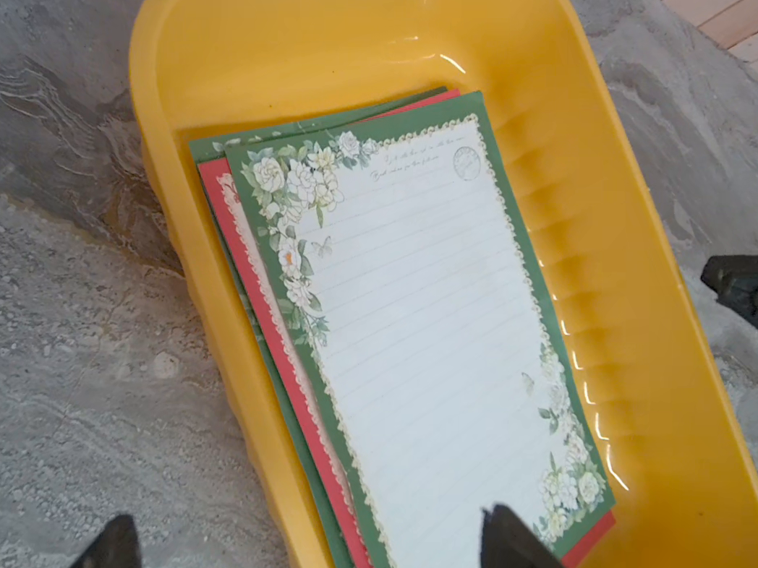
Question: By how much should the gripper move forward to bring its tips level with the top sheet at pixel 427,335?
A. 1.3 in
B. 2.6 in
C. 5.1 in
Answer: C

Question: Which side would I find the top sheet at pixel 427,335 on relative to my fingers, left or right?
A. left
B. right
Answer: B

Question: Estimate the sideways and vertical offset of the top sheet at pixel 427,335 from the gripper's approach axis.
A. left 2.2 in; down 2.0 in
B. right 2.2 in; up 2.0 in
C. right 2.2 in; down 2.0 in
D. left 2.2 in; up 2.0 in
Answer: C

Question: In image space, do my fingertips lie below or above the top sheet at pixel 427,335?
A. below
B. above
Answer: A

